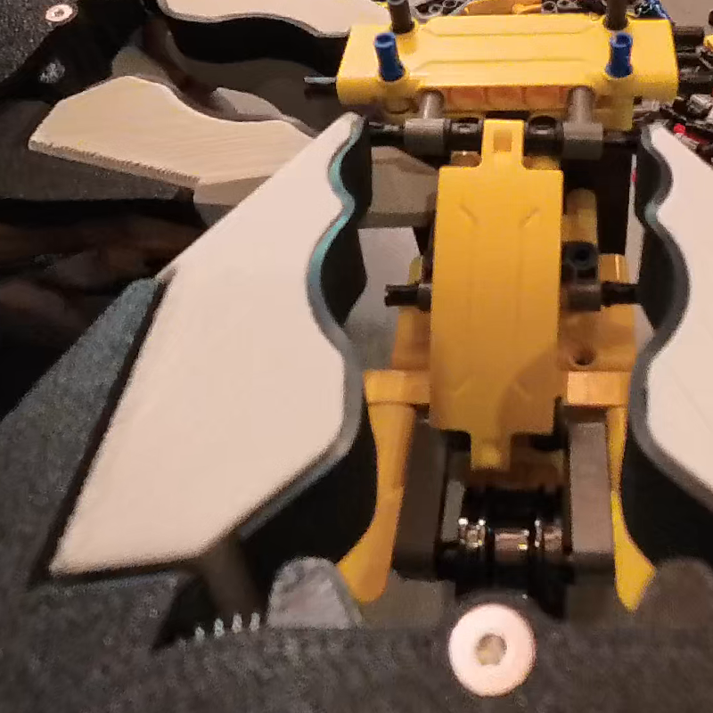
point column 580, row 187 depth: 0.146 m
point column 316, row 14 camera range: 0.174 m
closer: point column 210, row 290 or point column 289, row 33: point column 210, row 290
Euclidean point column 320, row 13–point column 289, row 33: 0.010 m
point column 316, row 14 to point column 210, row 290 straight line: 0.110 m
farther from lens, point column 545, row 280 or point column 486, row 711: point column 545, row 280
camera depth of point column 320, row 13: 0.175 m
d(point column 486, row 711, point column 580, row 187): 0.115 m
